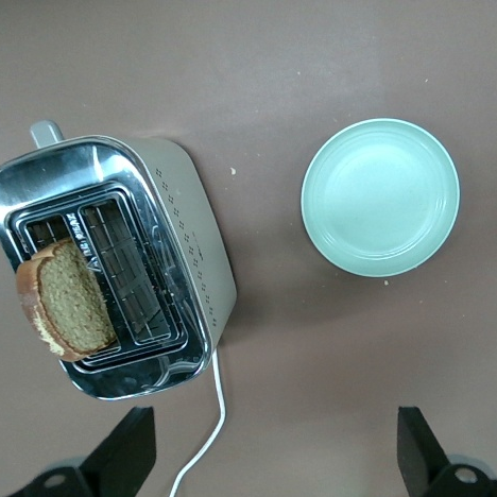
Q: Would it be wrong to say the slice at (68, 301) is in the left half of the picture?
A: no
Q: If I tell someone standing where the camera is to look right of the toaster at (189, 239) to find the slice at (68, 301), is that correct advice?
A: no
